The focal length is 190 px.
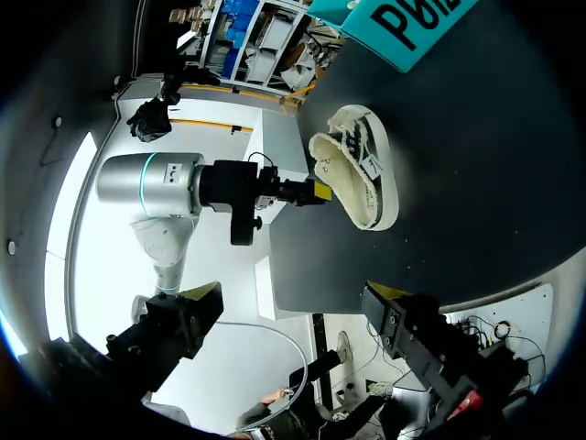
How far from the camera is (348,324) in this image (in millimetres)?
1349

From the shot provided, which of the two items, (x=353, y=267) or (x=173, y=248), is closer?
(x=173, y=248)

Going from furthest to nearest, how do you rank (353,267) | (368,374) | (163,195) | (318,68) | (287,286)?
1. (318,68)
2. (368,374)
3. (287,286)
4. (353,267)
5. (163,195)

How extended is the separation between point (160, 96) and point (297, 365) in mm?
3128

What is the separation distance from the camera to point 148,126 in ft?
3.394

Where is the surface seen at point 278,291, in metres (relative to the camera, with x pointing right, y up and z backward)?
(-0.065, -0.296, -0.732)

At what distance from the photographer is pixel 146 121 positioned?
39.42 inches

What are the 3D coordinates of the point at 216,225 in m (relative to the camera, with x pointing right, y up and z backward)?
(-0.696, -0.062, -1.616)

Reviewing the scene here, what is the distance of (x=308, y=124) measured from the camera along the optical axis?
0.588 metres

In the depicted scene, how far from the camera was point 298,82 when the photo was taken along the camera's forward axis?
2.056 meters

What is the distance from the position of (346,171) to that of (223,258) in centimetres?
148.0

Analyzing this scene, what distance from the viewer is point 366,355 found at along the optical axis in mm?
1106

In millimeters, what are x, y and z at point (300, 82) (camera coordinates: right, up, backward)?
(76, 1761, -2050)

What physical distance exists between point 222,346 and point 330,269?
1443 mm

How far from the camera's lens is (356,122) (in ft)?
0.905

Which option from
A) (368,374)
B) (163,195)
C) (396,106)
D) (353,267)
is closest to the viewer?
(163,195)

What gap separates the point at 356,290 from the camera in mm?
352

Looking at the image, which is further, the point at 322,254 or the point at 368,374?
the point at 368,374

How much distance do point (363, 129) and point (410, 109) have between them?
0.103 m

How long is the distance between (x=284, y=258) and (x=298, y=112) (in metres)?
0.560

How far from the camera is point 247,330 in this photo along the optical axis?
1.410 meters

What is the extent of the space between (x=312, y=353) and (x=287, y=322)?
0.442 m

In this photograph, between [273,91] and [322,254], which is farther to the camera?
[273,91]
